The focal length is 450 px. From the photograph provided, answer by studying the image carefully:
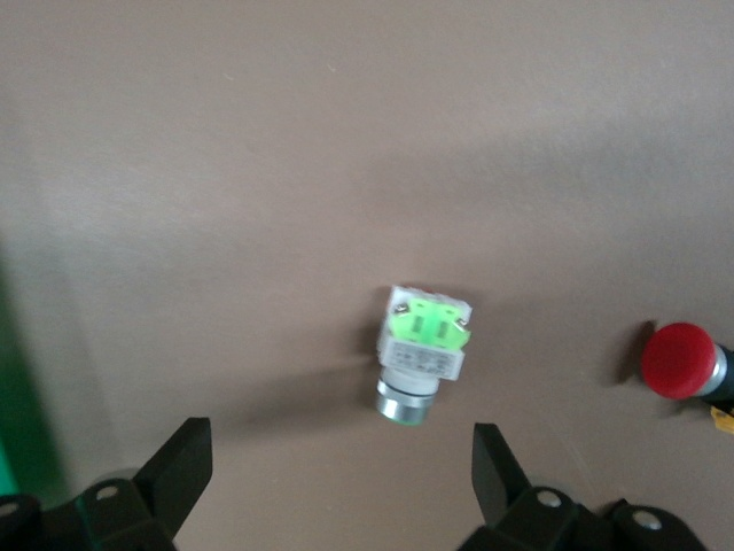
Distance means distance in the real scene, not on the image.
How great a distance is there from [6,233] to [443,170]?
217 millimetres

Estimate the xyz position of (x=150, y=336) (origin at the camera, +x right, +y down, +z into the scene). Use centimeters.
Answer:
(-11.4, 2.9, 22.9)

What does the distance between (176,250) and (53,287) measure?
6.6 cm

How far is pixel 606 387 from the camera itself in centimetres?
24.1

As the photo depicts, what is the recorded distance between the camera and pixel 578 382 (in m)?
0.24

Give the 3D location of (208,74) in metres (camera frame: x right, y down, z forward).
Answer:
(-0.076, -0.096, 0.206)

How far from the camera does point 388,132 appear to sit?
21.3 centimetres

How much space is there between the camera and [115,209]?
0.710ft

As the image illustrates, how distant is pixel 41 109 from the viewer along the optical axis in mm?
207

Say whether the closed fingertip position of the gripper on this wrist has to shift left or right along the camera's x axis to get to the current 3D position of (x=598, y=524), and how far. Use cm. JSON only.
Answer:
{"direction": "right", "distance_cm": 6.3}

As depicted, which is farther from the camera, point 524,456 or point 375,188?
point 524,456

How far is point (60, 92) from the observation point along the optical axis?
0.676 ft

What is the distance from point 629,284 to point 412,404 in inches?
5.11

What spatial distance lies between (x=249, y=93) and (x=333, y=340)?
0.13 m

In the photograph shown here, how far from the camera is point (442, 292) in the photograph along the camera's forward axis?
0.23 metres

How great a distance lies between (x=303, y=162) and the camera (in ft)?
0.70

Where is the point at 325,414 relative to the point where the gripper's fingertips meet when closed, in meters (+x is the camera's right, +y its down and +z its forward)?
(-0.014, 0.010, 0.075)

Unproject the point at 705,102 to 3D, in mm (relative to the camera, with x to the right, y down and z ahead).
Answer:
(163, -86, 214)

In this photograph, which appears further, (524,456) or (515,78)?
(524,456)

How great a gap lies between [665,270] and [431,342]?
0.13m

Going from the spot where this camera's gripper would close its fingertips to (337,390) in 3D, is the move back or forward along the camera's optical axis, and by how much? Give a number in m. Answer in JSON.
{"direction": "forward", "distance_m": 0.073}

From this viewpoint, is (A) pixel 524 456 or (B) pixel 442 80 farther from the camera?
(A) pixel 524 456

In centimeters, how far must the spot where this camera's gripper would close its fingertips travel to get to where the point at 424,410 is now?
6.2

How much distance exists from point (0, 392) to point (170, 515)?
0.18 meters

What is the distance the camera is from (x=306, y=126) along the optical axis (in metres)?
0.21
